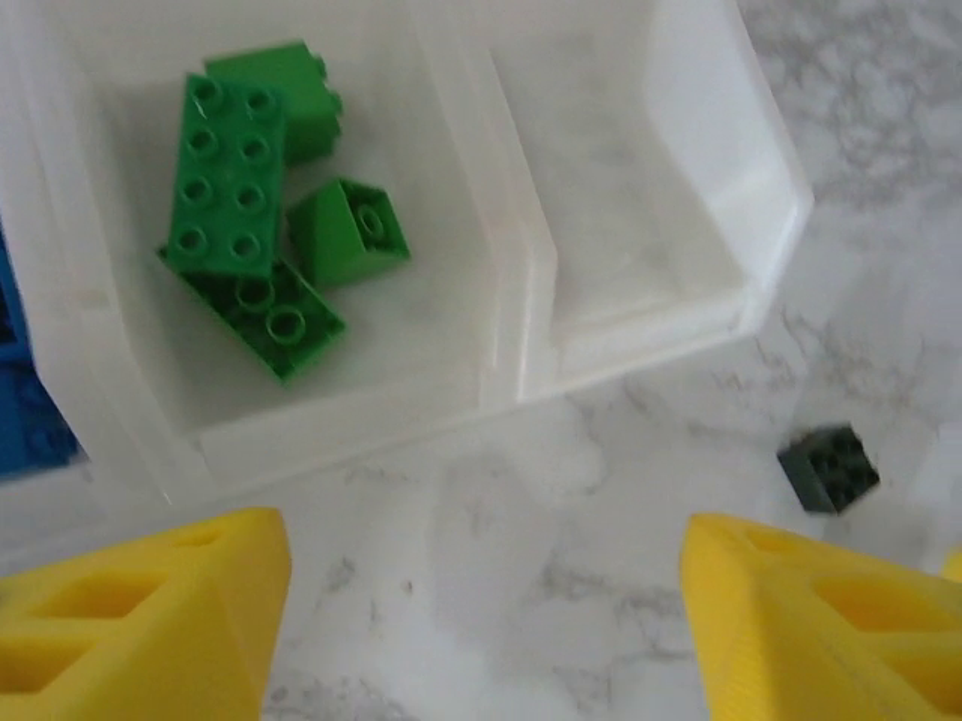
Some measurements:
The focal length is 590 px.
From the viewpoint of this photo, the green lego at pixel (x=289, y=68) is 217 millimetres away.
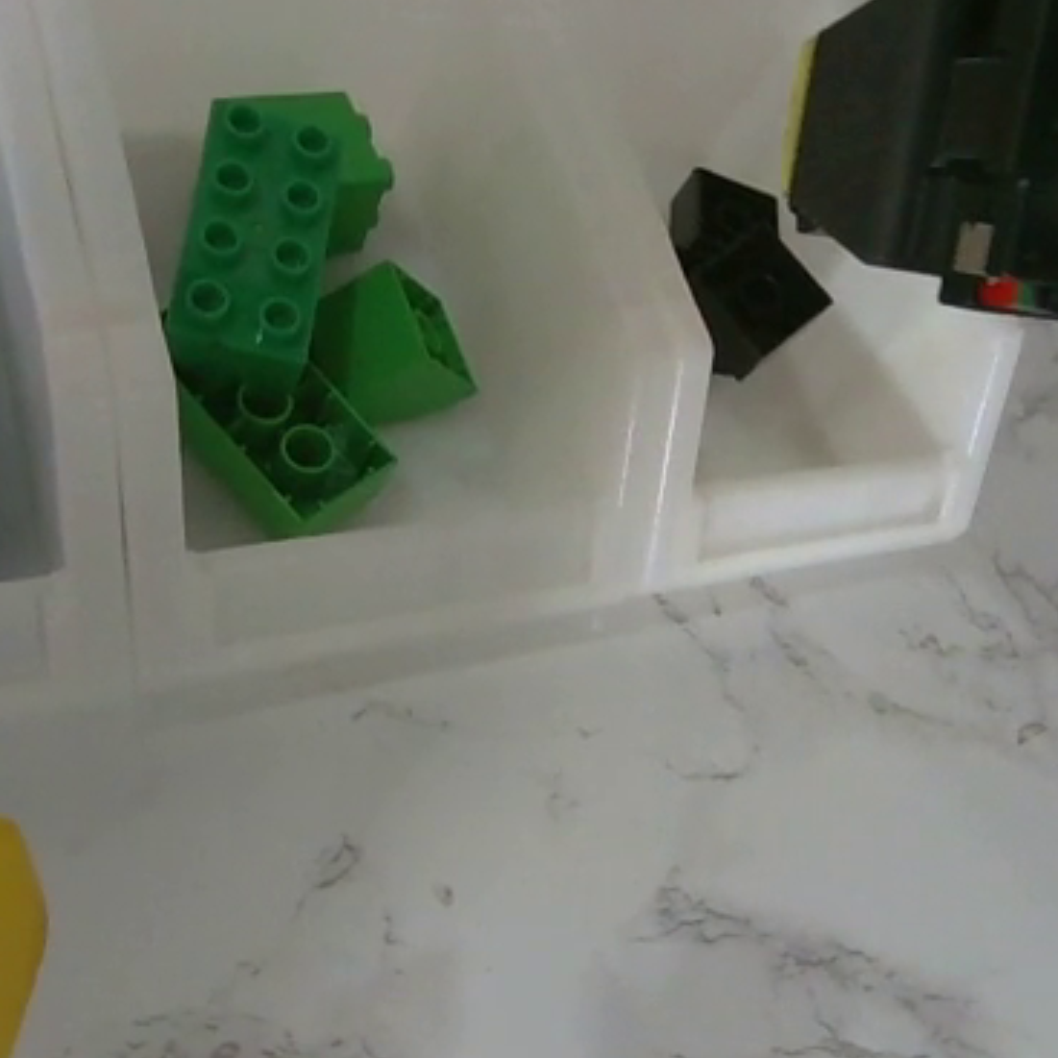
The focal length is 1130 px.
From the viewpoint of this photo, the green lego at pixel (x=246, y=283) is 258 millimetres away.
